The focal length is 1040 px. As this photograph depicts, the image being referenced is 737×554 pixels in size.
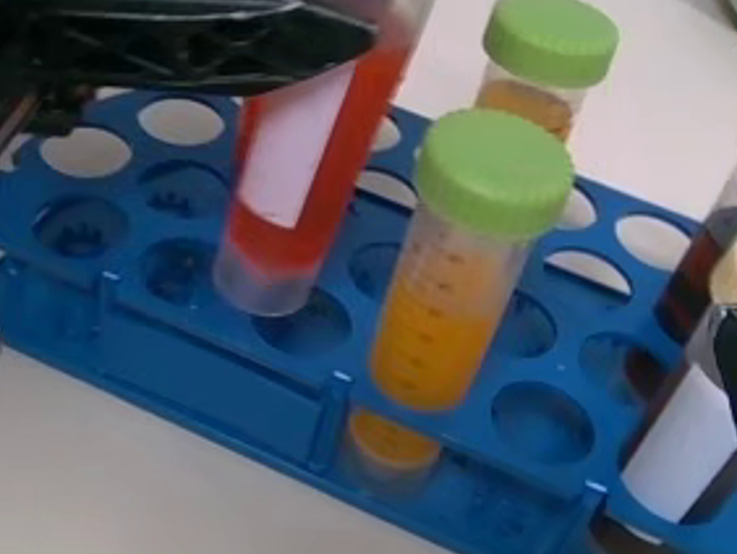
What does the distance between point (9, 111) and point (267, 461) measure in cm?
12.4

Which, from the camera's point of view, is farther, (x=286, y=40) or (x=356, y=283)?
(x=356, y=283)

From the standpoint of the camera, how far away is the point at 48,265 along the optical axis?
278 mm

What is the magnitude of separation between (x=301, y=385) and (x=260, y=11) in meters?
0.10

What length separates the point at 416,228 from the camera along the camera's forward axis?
0.24 meters

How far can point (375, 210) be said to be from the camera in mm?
324

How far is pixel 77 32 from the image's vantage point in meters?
0.22

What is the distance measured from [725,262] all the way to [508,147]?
0.05 m

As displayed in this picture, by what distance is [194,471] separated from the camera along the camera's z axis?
290 millimetres

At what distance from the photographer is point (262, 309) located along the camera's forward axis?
283 millimetres

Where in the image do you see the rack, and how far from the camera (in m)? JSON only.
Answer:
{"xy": [220, 367], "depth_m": 0.278}

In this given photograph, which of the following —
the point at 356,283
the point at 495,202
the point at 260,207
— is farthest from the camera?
the point at 356,283

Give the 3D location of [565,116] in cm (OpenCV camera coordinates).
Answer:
(5.3, -4.3, 28.7)

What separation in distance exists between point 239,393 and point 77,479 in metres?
0.05

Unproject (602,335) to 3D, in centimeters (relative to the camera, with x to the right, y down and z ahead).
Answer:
(6.6, 1.7, 30.6)

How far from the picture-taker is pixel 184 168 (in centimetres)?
32.0

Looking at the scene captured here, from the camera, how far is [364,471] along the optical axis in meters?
0.29

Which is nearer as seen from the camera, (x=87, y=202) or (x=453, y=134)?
(x=453, y=134)
